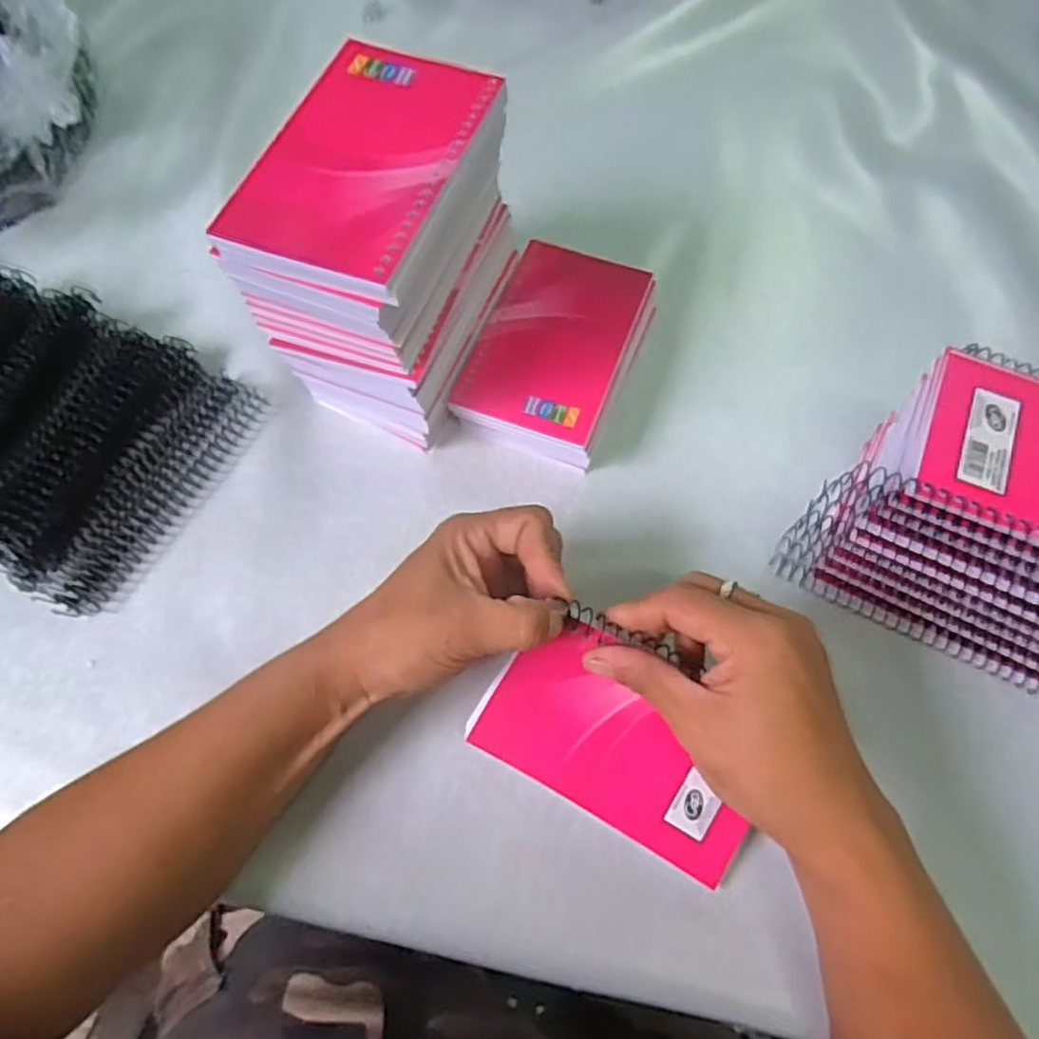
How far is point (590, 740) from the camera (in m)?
0.296
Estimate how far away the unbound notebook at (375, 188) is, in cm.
28.8
